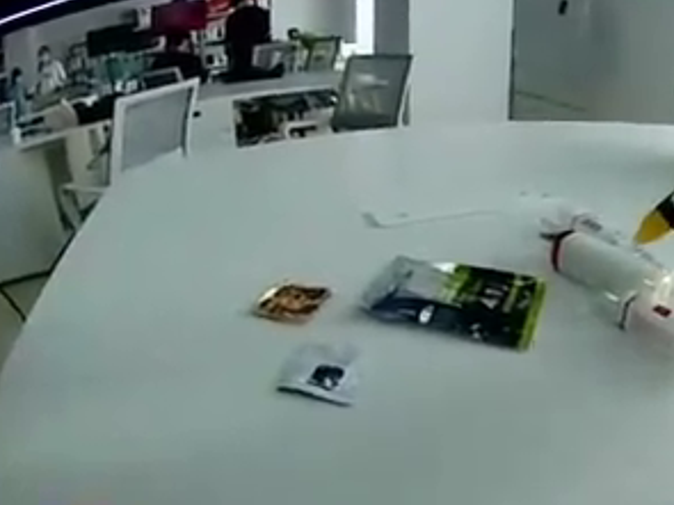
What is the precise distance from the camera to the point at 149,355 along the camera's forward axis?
40.1cm

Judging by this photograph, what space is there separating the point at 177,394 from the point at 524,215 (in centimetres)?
47.9

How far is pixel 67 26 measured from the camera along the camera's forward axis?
4652mm

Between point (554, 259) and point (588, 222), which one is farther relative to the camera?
point (588, 222)

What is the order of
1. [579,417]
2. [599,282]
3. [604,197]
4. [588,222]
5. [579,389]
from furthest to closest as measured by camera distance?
[604,197] → [588,222] → [599,282] → [579,389] → [579,417]

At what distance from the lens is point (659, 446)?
243mm

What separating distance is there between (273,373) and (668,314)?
0.33 m

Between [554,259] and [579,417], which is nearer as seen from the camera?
[579,417]

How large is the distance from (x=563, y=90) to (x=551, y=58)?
0.29 m

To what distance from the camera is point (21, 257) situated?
2298 mm

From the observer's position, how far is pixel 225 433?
0.31 metres

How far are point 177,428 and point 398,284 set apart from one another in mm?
246

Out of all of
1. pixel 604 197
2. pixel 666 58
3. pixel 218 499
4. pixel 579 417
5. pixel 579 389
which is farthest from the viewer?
pixel 666 58

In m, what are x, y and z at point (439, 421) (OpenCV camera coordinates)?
(0.066, 0.111, 0.298)

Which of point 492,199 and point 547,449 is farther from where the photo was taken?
point 492,199

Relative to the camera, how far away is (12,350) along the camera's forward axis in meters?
0.43

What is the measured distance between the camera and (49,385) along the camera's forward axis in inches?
14.63

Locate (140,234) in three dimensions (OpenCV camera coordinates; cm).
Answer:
(-29.1, -3.2, 67.1)

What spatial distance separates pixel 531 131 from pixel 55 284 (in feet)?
3.52

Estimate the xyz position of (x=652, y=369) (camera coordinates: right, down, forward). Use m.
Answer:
(0.246, 0.088, 0.311)

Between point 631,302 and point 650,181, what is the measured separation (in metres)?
0.53

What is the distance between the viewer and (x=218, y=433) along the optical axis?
1.014 feet

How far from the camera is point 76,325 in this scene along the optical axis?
0.46 meters
